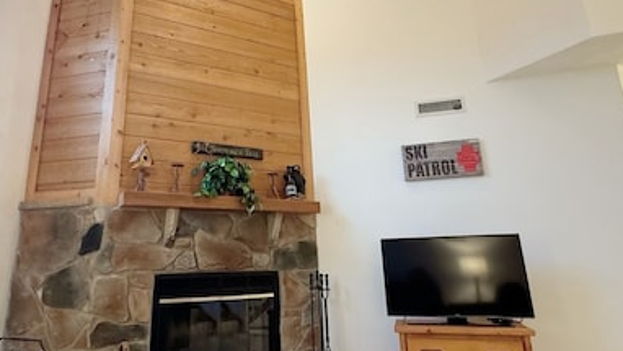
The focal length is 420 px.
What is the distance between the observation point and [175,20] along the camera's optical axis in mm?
3307

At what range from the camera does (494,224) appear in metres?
3.42

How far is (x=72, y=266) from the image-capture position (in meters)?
2.68

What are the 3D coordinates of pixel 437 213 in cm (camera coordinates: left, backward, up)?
(-98, -351, -28)

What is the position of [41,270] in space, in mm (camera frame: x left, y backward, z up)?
(1839, -2726, -638)

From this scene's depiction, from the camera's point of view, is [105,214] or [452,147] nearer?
[105,214]

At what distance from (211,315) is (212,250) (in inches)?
18.4

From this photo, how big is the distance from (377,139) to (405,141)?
23 centimetres

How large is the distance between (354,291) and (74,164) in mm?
2384

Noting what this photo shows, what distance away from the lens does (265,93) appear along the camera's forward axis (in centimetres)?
365

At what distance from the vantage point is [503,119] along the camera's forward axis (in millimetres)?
3529

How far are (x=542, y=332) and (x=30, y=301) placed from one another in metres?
3.54

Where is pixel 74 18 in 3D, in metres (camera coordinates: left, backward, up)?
(1.99, -3.23, 1.31)

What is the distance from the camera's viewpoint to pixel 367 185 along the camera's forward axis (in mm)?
3671

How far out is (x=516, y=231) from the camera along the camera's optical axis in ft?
11.1

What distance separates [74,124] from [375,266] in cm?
261

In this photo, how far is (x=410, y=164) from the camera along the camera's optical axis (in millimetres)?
3603

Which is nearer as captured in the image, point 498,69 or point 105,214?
point 105,214

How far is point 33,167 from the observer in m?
2.97

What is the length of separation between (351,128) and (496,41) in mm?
1357

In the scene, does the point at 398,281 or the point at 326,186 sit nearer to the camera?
the point at 398,281
